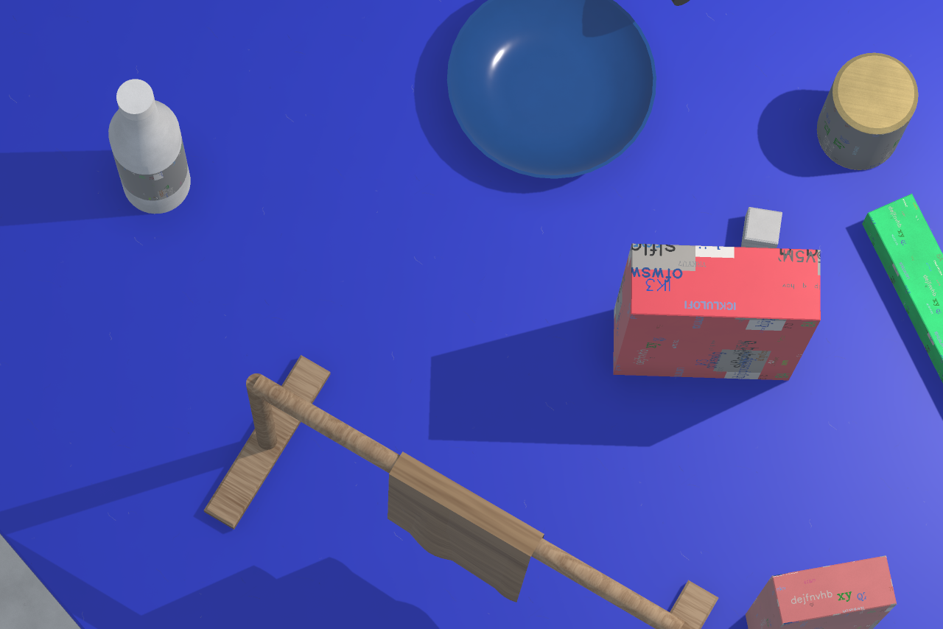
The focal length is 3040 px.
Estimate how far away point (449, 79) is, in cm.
268.7
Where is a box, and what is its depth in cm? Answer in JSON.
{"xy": [715, 311], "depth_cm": 246.1}
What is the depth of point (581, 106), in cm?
271.8
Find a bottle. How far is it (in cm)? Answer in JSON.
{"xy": [148, 149], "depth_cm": 253.7}
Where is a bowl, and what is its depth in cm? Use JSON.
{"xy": [551, 84], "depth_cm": 272.3}
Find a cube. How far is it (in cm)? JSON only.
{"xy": [761, 228], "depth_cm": 266.6}
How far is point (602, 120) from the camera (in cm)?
271.3
